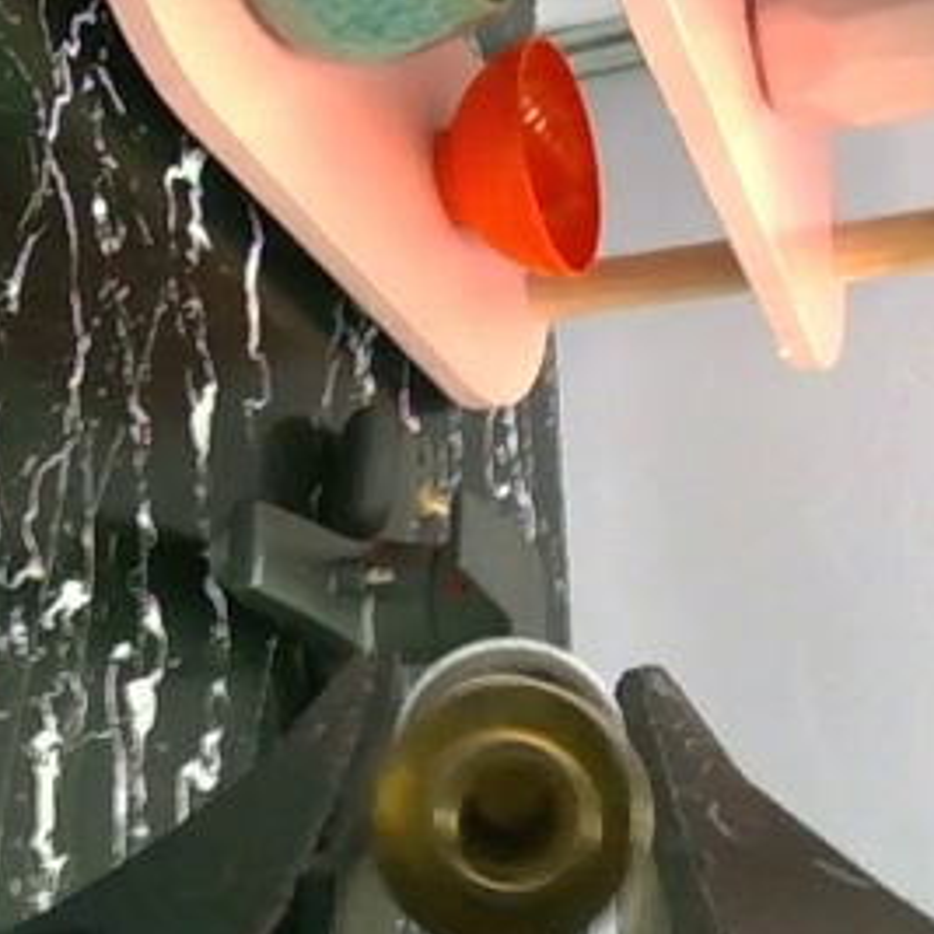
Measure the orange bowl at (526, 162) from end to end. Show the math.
Actual span ≈ 9.8 cm
Edges: (517, 43), (517, 264)
Span in the image = 264 - 43 = 221 px
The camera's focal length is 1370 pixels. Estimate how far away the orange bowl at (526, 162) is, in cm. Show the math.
Depth = focal length × actual span / span in the image = 1370 × 9.8 / 221 = 60.8 cm
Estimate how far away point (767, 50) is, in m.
0.524
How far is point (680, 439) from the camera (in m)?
0.905
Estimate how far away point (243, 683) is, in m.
0.511
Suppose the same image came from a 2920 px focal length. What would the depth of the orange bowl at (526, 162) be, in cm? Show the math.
Depth = focal length × actual span / span in the image = 2920 × 9.8 / 221 = 129.5 cm
